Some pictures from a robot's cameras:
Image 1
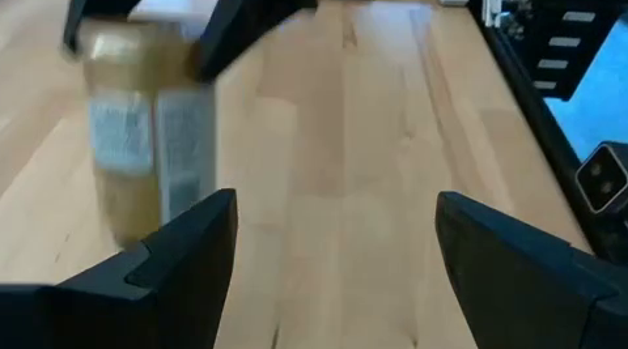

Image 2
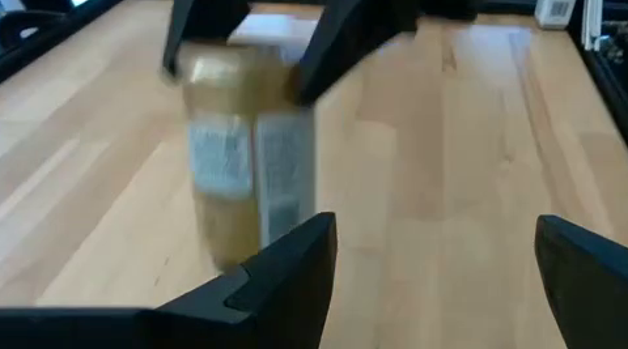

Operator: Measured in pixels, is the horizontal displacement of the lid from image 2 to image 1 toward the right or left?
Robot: left
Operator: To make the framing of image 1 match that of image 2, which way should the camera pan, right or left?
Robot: left
